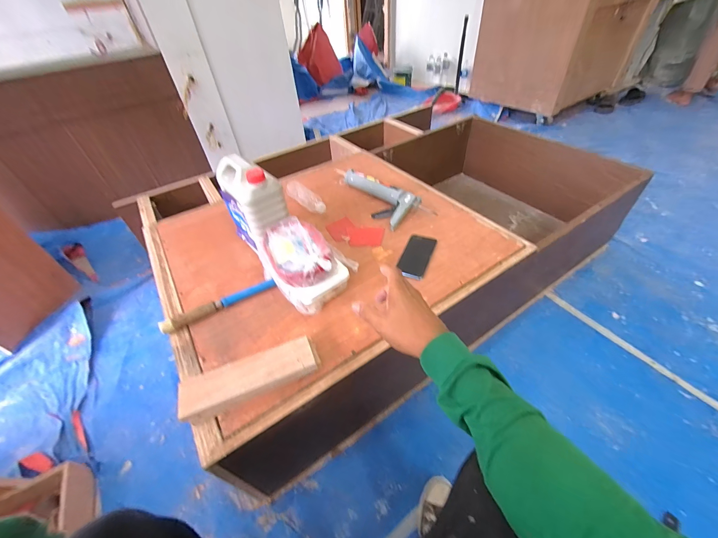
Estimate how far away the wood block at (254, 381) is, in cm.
56.2
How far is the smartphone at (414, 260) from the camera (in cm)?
78.6
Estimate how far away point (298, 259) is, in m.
0.651
